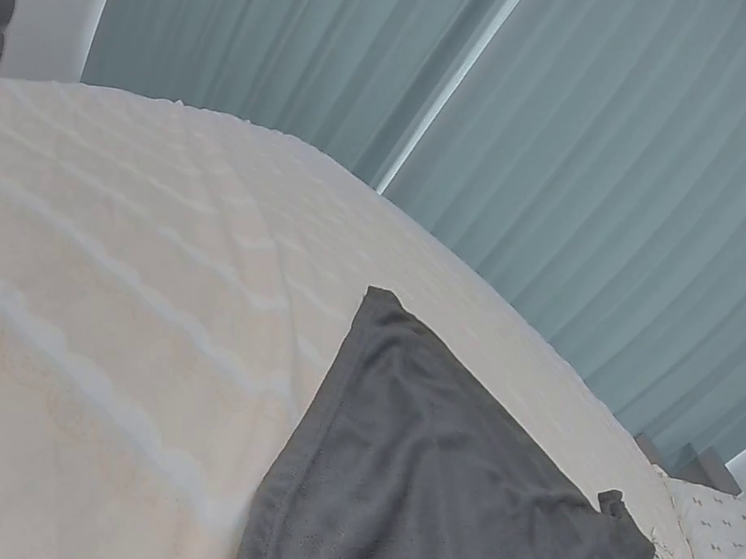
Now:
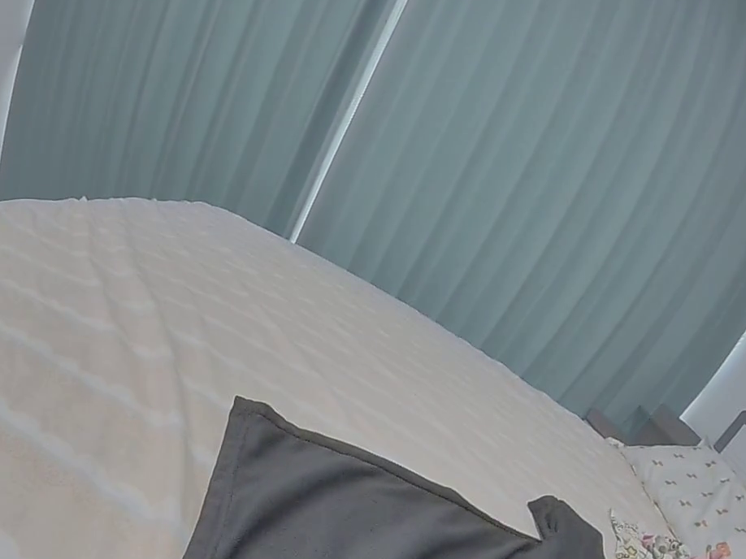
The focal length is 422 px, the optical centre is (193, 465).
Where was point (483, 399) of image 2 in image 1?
[553, 386]
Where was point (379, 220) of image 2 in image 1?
[470, 191]
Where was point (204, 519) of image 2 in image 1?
[310, 403]
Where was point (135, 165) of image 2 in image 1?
[224, 91]
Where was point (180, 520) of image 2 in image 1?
[286, 398]
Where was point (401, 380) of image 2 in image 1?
[482, 342]
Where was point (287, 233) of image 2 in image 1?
[373, 185]
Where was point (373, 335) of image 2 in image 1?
[456, 295]
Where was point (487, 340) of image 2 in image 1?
[555, 337]
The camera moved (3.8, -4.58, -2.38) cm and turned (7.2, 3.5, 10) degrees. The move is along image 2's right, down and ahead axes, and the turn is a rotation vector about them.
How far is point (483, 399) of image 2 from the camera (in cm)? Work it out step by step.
In image 1: (553, 386)
Lens distortion: too large to triangulate
Depth ≈ 71.3 cm
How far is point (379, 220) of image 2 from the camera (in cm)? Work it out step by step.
In image 1: (470, 191)
Lens distortion: too large to triangulate
Depth ≈ 134.1 cm
